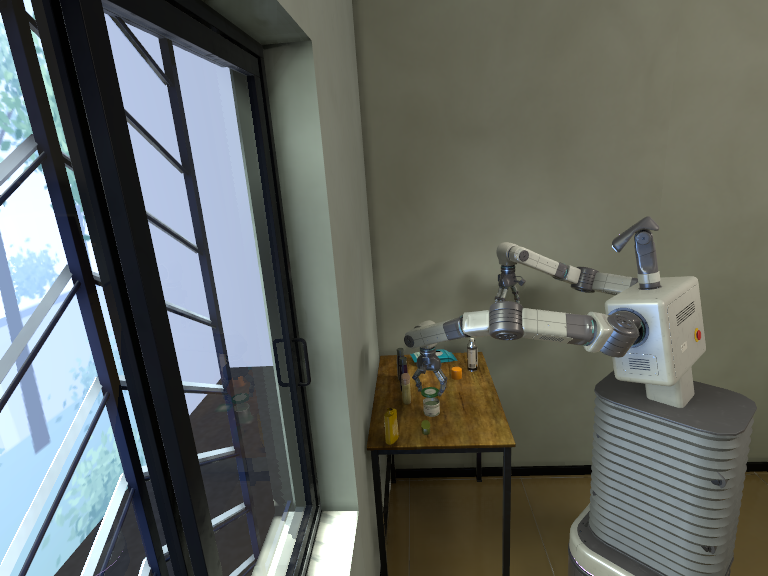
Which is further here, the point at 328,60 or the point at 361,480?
the point at 361,480

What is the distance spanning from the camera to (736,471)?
139.6cm

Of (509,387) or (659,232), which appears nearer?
(659,232)

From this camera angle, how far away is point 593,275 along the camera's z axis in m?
1.918

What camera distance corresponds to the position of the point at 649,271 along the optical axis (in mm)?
1488

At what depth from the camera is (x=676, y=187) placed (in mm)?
2019

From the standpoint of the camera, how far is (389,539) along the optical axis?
2.118 m

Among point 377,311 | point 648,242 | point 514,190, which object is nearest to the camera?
point 648,242

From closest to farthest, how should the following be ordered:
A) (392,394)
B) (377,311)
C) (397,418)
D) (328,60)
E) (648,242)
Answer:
(328,60)
(648,242)
(397,418)
(392,394)
(377,311)

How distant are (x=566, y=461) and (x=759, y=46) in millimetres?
2084

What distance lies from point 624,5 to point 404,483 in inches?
96.67

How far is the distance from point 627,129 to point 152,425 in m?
2.110

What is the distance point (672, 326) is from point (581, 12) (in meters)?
1.328

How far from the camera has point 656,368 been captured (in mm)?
1399

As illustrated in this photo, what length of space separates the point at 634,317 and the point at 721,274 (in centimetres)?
110.0

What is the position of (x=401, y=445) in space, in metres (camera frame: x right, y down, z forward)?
(0.061, 0.547, 1.575)

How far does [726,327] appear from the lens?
2187 millimetres

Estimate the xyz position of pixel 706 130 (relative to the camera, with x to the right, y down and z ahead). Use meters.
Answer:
(1.385, -0.676, 1.947)

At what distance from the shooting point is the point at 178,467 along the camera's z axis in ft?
2.055

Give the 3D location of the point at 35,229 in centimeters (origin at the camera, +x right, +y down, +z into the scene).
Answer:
(-241.3, -40.5, 313.9)

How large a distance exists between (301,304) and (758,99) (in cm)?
209.4

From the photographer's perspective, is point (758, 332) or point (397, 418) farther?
point (758, 332)

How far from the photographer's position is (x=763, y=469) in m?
2.372
